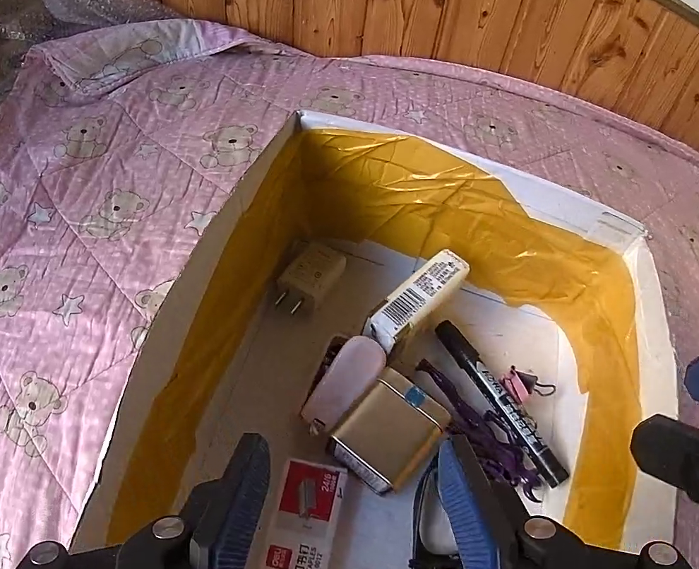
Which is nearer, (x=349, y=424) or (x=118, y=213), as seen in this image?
(x=349, y=424)

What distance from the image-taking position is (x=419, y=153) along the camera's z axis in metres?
0.240

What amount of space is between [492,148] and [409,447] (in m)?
0.347

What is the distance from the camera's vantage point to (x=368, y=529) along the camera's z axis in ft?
0.728

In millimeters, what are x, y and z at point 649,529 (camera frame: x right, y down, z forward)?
(132, 102, 133)

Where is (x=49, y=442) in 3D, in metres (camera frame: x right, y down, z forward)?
(-0.204, 0.100, 0.228)

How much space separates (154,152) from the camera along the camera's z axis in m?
0.388

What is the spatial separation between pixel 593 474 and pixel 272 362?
8.21 inches

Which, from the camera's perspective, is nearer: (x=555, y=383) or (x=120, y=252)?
(x=555, y=383)

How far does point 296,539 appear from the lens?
0.668 feet

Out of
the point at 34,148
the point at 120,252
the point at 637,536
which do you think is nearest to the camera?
the point at 637,536

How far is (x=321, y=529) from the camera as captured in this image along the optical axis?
8.18 inches

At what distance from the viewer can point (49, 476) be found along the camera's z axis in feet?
0.705

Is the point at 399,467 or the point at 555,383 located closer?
the point at 399,467

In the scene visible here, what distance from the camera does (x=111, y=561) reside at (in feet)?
0.206

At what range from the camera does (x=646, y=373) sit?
0.186 m

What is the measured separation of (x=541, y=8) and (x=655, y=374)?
1.536ft

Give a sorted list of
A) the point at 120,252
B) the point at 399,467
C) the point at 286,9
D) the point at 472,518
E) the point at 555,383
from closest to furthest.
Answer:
1. the point at 472,518
2. the point at 399,467
3. the point at 555,383
4. the point at 120,252
5. the point at 286,9

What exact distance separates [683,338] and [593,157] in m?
0.250

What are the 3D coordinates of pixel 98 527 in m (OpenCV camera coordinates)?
(-0.097, 0.089, 0.125)

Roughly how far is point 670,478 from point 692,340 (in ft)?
1.112

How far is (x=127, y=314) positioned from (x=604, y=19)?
0.618 m

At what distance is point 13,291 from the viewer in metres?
0.289
